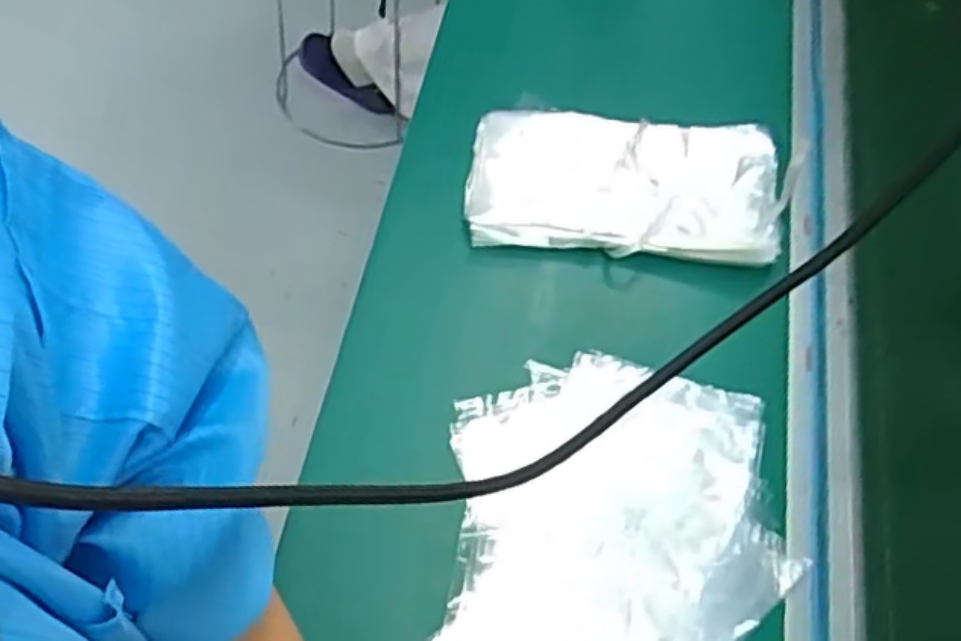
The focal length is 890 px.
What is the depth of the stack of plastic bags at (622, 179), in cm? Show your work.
Opposite edges: (466, 181), (783, 203)
Real span: about 23.3 cm
Span in pixels = sqrt((783 - 466)^2 + (203 - 181)^2) = 318 px
Depth = focal length * real span / span in pixels = 890 * 23.3 / 318 = 65.2 cm
